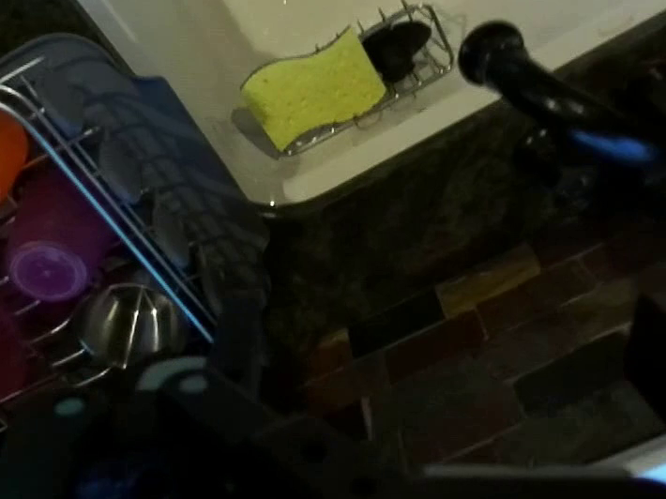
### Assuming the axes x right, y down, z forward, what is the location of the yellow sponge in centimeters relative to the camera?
(-0.7, -14.1, 61.9)

